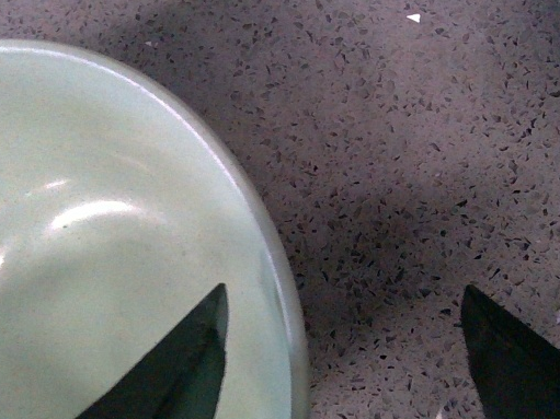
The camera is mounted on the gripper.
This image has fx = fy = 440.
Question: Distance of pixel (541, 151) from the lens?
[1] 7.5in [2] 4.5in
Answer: [2] 4.5in

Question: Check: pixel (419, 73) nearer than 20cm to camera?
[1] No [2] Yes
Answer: [2] Yes

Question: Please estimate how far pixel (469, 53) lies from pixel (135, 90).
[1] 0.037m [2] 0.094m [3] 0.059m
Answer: [2] 0.094m

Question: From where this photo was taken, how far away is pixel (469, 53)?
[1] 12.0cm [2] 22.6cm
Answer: [1] 12.0cm

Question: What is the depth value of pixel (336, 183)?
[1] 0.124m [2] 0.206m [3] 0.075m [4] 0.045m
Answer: [1] 0.124m

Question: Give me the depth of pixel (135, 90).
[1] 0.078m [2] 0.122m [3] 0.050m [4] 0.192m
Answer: [1] 0.078m

